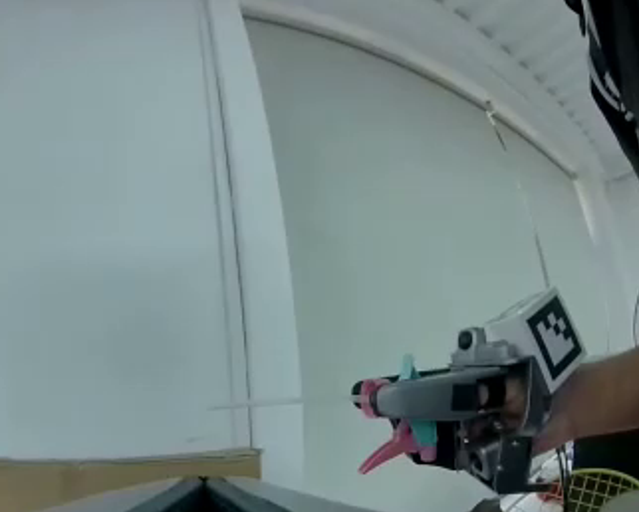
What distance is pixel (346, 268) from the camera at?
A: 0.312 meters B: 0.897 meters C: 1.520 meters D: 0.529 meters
B
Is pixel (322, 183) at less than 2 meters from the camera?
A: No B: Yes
B
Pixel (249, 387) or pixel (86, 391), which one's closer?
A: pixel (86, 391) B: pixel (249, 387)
A
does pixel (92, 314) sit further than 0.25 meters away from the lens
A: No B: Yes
B
